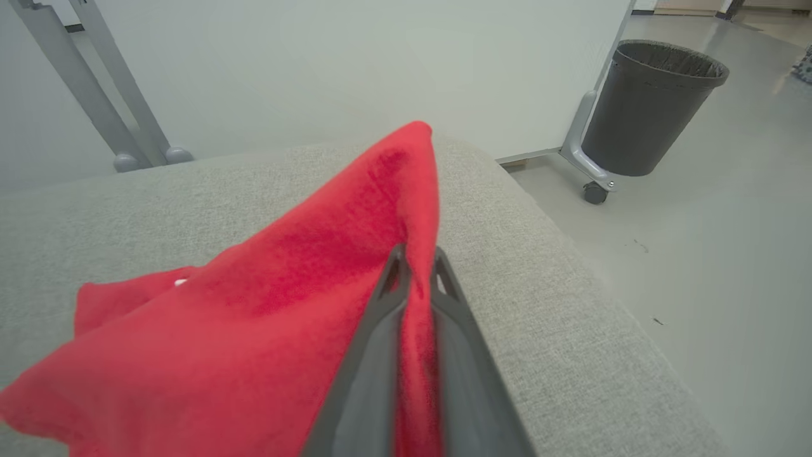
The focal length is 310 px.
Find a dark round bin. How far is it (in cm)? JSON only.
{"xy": [663, 77], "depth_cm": 71.6}
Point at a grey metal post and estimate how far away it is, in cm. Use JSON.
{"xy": [94, 105], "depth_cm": 47.6}
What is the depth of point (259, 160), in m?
0.32
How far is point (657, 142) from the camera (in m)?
0.84
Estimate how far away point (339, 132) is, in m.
0.64
